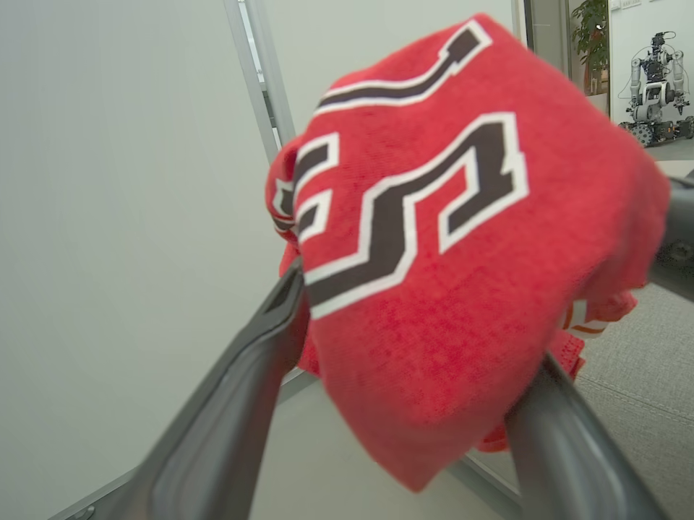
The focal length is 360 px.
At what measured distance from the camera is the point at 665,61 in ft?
8.85

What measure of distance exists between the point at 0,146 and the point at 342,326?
735 millimetres

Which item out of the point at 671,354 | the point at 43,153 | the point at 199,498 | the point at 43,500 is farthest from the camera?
the point at 43,500

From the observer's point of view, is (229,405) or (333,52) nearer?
(229,405)

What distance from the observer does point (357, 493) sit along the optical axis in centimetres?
65.6

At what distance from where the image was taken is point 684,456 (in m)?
0.29

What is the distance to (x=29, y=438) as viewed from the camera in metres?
0.64

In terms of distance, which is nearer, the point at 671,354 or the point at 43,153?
the point at 671,354

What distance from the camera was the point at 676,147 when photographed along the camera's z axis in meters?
2.59

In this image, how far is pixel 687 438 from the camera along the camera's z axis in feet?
0.94

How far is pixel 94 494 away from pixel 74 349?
0.30 m

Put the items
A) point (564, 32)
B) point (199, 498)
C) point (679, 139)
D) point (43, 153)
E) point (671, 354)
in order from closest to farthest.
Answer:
point (199, 498)
point (671, 354)
point (43, 153)
point (679, 139)
point (564, 32)

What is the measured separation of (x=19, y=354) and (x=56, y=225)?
8.75 inches

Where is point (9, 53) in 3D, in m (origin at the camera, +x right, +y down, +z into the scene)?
(-0.511, -0.312, 0.534)

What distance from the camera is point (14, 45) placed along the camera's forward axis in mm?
535

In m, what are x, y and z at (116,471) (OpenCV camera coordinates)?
(-0.456, 0.420, 0.729)

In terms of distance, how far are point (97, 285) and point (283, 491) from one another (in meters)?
0.52

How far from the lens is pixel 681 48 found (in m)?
2.63

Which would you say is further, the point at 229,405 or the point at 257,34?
the point at 257,34

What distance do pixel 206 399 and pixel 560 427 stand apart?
0.06 metres

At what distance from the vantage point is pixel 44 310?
0.62 m

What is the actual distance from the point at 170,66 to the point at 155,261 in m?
0.37

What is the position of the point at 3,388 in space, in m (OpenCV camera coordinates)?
(-0.566, 0.212, 0.605)
